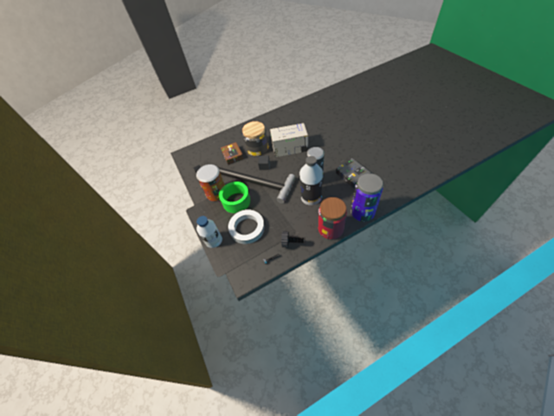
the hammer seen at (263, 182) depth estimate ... 96cm
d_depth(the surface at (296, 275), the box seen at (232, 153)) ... 56cm
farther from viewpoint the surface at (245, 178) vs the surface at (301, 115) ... the surface at (301, 115)
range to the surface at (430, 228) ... 169cm
